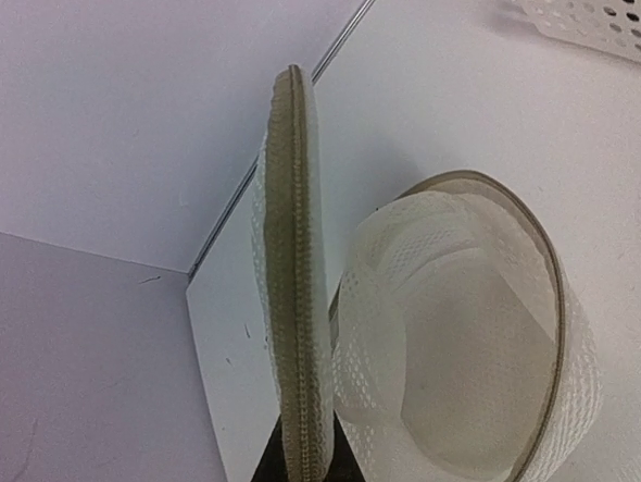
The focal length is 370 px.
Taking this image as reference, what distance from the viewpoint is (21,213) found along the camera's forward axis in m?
0.471

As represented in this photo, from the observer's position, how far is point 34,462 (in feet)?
0.966

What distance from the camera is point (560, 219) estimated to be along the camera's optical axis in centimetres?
20.2

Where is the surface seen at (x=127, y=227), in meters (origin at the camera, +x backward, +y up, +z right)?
(-0.574, 0.021, -0.327)

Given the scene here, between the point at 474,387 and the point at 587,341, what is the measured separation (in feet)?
0.277

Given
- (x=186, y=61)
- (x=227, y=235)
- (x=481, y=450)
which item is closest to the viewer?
(x=481, y=450)

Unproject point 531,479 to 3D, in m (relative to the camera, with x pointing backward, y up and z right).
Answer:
(-0.172, -0.148, 0.132)

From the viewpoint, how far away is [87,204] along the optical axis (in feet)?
1.680

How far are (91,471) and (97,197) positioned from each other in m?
0.402

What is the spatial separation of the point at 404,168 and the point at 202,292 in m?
0.408

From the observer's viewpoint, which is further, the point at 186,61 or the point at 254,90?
the point at 254,90

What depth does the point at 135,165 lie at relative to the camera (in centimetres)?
50.3

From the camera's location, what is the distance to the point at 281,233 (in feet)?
0.234

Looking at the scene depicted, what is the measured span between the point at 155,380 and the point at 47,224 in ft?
1.038

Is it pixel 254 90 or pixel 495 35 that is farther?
pixel 254 90

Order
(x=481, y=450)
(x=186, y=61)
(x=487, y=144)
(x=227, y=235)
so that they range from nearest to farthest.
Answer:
(x=481, y=450) < (x=487, y=144) < (x=186, y=61) < (x=227, y=235)

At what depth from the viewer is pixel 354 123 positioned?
0.376 m

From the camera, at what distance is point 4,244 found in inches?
18.58

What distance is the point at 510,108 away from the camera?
9.49 inches

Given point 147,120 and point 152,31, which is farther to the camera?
point 147,120

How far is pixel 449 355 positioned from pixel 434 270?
6.5 cm

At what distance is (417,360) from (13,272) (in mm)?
597

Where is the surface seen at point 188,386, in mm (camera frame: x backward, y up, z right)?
(-516, -224, -201)
